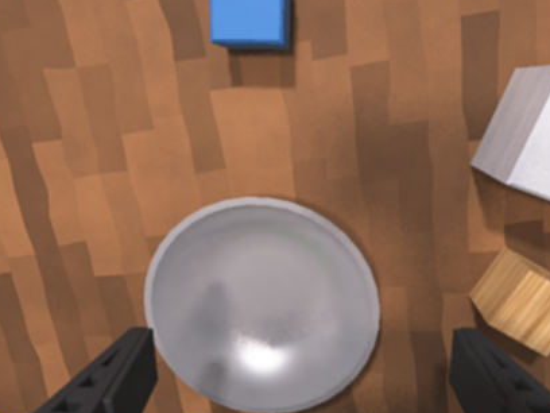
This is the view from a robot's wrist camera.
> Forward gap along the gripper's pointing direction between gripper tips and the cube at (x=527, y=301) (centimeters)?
4
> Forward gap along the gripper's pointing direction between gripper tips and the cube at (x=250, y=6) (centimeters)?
5
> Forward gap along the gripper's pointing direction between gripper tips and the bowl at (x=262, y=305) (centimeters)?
7
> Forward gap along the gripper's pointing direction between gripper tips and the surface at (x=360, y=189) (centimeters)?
7
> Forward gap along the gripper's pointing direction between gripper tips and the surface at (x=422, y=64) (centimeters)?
7
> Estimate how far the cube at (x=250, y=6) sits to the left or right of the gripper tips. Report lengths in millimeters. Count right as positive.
-19
